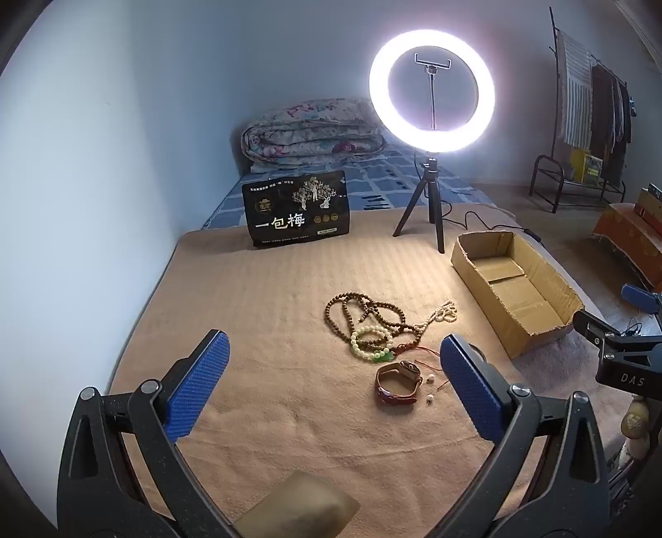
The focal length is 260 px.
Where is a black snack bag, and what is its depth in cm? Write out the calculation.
Location: (304, 208)
Opposite edges: (245, 216), (348, 201)
Apparent size = √((348 - 245)² + (216 - 201)²) = 104 px
True size ≈ 23.4 cm
Distance = focal length × true size / apparent size = 260 × 23.4 / 104 = 58.5 cm
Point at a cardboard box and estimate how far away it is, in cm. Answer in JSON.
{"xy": [527, 301], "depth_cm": 36.5}
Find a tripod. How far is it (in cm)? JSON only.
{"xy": [430, 172], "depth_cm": 48.8}
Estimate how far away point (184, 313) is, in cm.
41.7
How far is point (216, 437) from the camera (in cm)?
24.0
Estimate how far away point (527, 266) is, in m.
0.414
